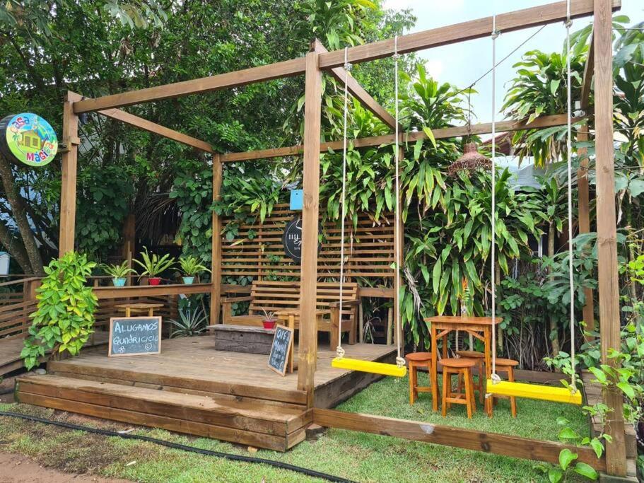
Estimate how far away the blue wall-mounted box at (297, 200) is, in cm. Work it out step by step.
Opposite edges: (296, 189), (296, 210)
Real size ≈ 27.6 cm
Apparent size = 210 - 189 = 21 px
Focal length ≈ 470 px
Distance = focal length * real size / apparent size = 470 * 27.6 / 21 = 617.7 cm
